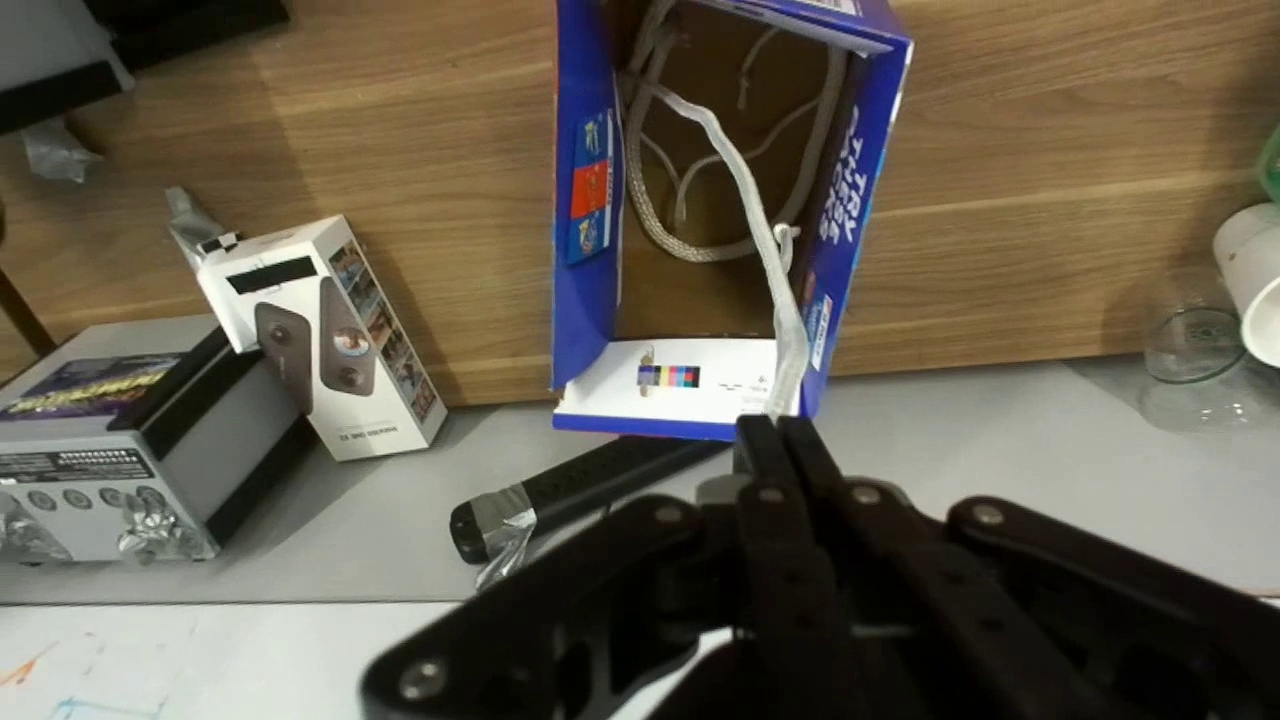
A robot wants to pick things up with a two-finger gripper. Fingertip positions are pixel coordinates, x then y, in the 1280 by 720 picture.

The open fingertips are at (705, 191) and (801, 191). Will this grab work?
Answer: Yes

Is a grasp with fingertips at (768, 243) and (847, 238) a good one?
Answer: No

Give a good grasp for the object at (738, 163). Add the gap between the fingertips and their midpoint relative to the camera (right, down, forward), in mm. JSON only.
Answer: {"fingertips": [[670, 189], [799, 194]], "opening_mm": 65, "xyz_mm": [46, -88, 372]}

